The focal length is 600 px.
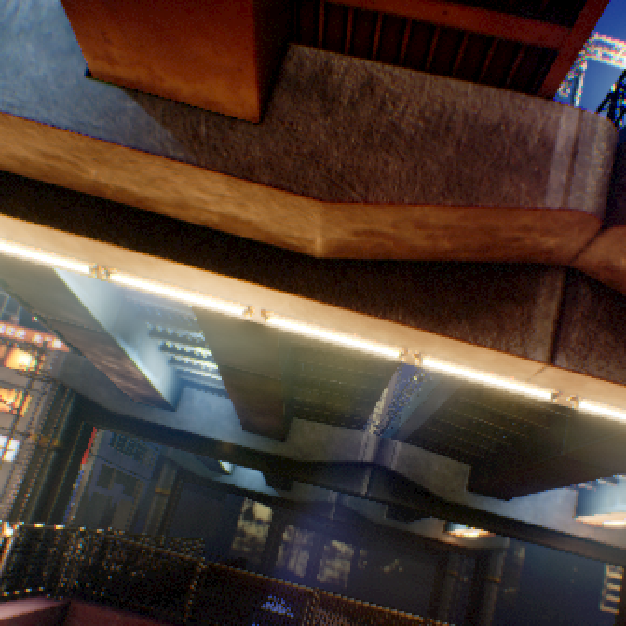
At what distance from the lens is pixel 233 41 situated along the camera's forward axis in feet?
22.5

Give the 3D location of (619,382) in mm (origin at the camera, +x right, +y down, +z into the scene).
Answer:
(4356, 1011, 8196)

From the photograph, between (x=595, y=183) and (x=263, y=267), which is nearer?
(x=595, y=183)

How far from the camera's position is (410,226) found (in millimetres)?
7894

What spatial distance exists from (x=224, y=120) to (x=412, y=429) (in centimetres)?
2122

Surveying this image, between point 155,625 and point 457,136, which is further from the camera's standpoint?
point 155,625

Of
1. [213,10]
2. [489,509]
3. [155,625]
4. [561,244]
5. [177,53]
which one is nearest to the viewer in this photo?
[213,10]

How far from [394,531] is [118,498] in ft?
80.8

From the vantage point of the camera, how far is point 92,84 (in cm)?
792

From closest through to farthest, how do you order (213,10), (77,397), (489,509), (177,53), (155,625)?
(213,10) → (177,53) → (155,625) → (489,509) → (77,397)

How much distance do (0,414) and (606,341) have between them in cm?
4098

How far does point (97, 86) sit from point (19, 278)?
32.4ft

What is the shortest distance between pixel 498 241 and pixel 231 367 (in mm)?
11907

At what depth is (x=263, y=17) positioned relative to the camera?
6906mm

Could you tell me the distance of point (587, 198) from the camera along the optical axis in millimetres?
7635

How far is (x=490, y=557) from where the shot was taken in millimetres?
50784

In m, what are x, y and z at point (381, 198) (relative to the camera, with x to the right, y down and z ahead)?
(0.84, -1.30, 7.49)

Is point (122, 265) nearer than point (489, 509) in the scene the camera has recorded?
Yes

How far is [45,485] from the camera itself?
27.7 m

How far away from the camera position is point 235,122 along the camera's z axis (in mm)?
7806

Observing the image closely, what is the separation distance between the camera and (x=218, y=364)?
18686 millimetres

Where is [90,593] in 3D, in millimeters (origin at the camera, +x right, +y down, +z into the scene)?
(-4321, 5458, 11002)

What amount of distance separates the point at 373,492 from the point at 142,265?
22497 millimetres
